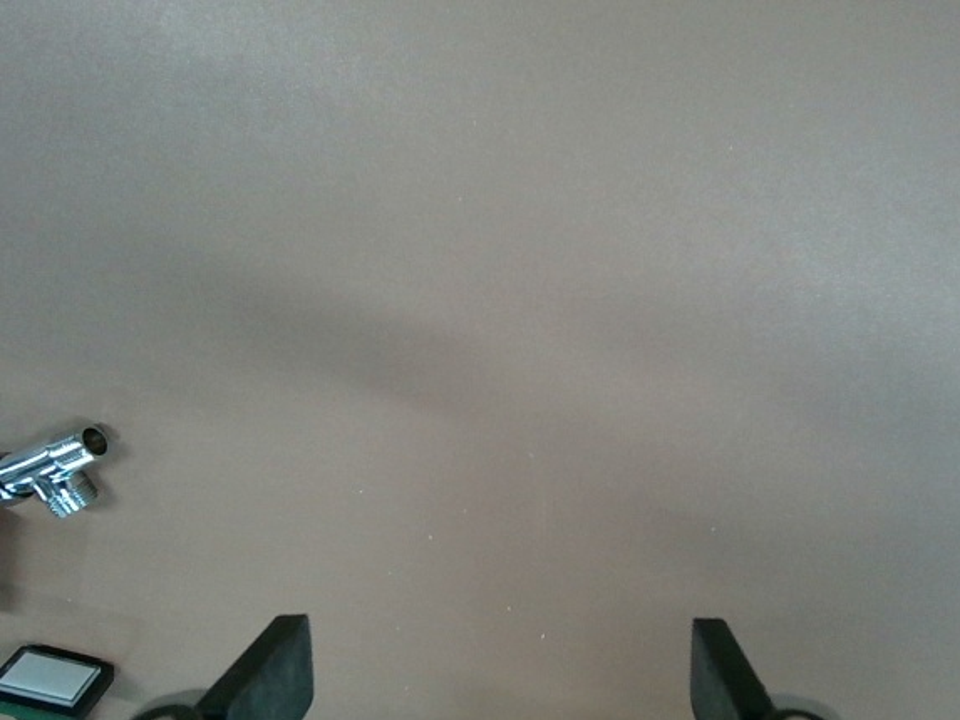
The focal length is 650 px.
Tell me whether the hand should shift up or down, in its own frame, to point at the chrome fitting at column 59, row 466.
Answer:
up
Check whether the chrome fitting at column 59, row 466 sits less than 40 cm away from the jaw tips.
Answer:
yes
